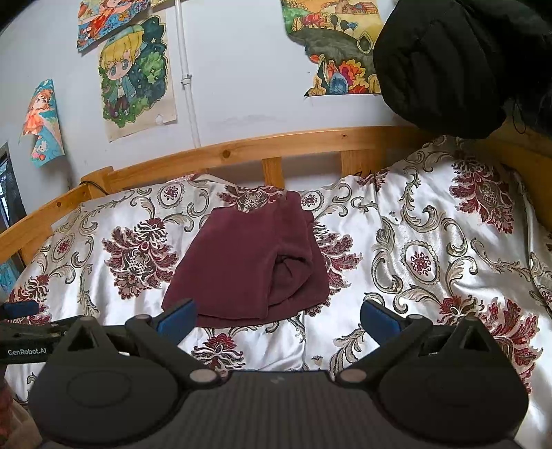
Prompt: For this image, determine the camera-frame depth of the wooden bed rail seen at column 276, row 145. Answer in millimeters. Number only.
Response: 581

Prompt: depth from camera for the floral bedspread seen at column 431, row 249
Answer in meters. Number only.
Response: 0.364

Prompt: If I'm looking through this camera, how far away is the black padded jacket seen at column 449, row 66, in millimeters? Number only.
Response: 248

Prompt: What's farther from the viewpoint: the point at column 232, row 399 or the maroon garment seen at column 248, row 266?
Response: maroon garment seen at column 248, row 266

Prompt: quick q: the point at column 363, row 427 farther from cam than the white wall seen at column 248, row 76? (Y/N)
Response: N

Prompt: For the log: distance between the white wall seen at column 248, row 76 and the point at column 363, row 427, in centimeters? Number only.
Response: 70.4

